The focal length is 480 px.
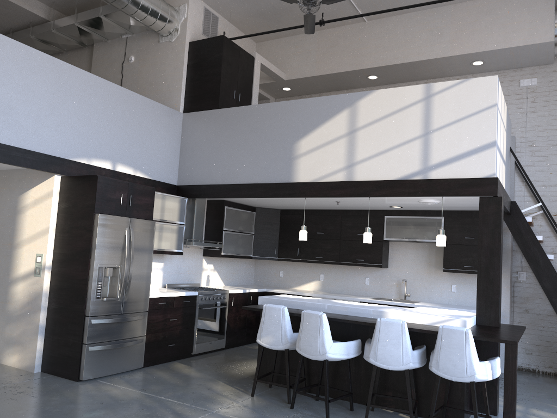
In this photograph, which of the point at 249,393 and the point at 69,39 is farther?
the point at 69,39

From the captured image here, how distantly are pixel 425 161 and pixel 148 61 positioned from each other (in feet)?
15.7

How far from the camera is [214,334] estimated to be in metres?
6.94

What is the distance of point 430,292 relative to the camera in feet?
24.5

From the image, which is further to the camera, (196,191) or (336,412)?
(196,191)

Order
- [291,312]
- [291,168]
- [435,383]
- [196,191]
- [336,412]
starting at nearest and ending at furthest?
[435,383] < [336,412] < [291,312] < [291,168] < [196,191]

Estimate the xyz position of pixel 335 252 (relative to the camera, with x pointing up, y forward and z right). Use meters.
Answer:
(-0.59, 7.96, 0.94)

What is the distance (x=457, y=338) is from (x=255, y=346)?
4236 mm

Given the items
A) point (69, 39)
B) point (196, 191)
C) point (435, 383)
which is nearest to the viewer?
point (435, 383)

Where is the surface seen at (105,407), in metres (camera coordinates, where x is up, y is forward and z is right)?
(-1.70, 4.28, -1.53)

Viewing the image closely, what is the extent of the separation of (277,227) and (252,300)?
1.43 meters

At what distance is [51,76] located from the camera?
539 centimetres

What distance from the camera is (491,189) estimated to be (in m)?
5.00

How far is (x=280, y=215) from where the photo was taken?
856 centimetres

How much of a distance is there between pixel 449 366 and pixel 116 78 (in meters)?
6.79

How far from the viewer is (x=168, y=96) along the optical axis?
7.43 metres

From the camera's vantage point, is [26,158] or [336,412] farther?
[26,158]

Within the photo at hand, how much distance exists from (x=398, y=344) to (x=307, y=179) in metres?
2.56

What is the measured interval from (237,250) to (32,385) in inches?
150

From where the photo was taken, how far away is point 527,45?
6.77 meters

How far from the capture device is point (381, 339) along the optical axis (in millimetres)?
4295

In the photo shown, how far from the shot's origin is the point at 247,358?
6725 mm

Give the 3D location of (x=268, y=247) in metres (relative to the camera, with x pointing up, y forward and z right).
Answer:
(-0.55, 8.46, -0.18)
